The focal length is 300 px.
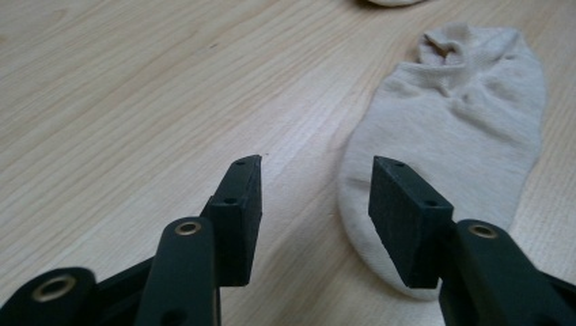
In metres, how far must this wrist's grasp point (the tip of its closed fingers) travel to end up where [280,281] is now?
0.04

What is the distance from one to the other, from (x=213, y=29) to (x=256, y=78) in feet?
0.19

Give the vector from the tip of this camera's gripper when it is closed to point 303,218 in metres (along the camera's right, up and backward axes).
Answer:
(-0.003, -0.017, -0.020)

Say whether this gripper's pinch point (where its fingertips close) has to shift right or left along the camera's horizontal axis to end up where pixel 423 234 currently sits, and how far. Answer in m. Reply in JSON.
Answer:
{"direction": "right", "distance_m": 0.023}

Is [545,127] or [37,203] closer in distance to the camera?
[37,203]

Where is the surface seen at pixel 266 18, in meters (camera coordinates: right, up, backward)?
(-0.015, 0.103, -0.208)

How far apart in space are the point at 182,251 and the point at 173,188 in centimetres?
8.7

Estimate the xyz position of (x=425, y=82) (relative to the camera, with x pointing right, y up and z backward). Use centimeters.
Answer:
(7.9, 4.7, -16.9)

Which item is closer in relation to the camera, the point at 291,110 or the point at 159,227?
the point at 159,227

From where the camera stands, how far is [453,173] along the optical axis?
13.9 cm

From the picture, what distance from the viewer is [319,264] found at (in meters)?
0.12

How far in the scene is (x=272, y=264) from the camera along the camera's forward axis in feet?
0.40

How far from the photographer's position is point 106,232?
130 millimetres

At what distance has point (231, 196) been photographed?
0.08m

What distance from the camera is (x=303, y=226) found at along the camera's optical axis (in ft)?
0.43

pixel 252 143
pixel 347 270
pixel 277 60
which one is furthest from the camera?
pixel 277 60

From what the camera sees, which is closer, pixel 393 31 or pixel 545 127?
pixel 545 127

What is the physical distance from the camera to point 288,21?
20.7 centimetres

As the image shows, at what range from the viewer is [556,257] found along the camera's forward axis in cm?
12.3

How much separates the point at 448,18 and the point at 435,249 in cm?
19.8

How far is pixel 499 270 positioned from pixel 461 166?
3.86 inches

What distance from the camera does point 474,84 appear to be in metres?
0.16

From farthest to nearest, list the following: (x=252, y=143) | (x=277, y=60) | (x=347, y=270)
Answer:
(x=277, y=60), (x=252, y=143), (x=347, y=270)

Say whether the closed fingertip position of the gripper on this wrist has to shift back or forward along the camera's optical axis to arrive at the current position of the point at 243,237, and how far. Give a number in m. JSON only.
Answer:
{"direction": "back", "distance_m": 0.038}

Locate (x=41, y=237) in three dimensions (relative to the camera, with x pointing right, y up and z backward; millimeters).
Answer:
(-109, -33, -130)

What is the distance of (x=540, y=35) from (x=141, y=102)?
0.26 metres

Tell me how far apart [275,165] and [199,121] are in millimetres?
51
